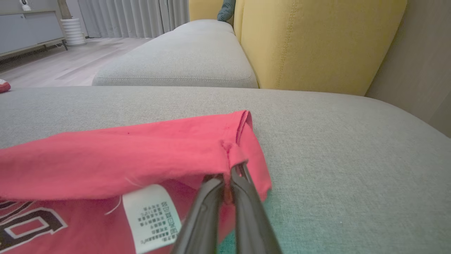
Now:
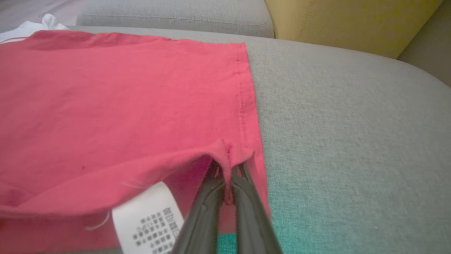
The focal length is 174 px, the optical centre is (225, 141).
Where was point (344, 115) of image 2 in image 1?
[310, 139]
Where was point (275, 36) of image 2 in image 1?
[259, 87]
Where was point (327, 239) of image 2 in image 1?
[299, 232]
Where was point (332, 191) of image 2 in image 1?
[301, 195]
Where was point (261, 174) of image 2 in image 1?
hidden
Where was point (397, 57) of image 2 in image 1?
[364, 94]
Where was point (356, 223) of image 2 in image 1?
[322, 219]
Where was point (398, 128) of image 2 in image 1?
[357, 146]
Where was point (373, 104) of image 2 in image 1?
[335, 130]
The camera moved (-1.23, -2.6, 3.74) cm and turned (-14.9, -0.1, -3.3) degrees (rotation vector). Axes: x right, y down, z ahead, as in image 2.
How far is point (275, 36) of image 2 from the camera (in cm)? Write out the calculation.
In image 1: (259, 87)
Lens distortion: small
Without the rotation = (259, 87) rotated by (14.9, 0.1, 3.3) degrees = (268, 34)
Disparity in x = 268 - 275 = -7 px, too small to triangulate
Depth: about 50.8 cm
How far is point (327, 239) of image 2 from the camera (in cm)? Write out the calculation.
In image 1: (299, 232)
Lens distortion: small
Without the rotation = (299, 232) rotated by (14.9, 0.1, 3.3) degrees = (289, 184)
Disparity in y = 184 - 239 = -55 px
Pixels from centre = 184 - 141 = 43 px
Depth = (focal length * move down - pixels from centre * move ahead) / disparity = (174 * (-2.6) - 43 * 3.74) / (-55) = (-452.4 - 160.82) / (-55) = -613.22 / (-55) = 11.1 cm
